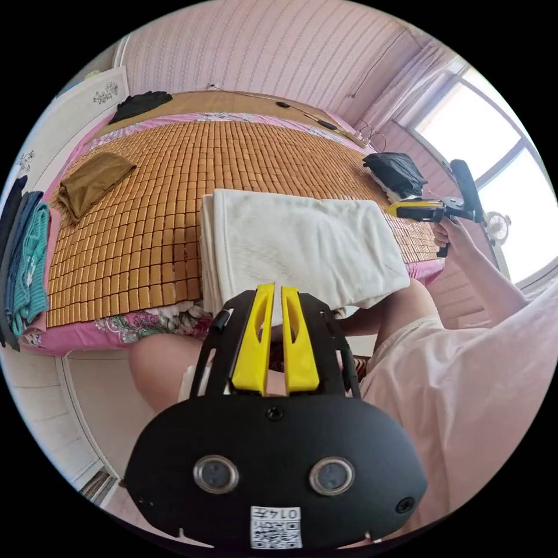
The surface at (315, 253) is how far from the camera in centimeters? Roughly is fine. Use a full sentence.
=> The camera depth at the surface at (315, 253) is 33 cm.
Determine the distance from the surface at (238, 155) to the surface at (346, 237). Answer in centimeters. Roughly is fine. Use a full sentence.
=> The distance of the surface at (238, 155) from the surface at (346, 237) is about 46 cm.
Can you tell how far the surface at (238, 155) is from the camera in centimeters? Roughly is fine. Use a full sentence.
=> The surface at (238, 155) sits 45 cm from the camera.
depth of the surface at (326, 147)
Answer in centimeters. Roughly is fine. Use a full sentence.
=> In this image, the depth of the surface at (326, 147) is roughly 68 cm.
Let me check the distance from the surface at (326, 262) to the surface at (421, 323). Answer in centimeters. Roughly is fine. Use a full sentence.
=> Taking depth into account, the surface at (326, 262) and the surface at (421, 323) are 30 cm apart.
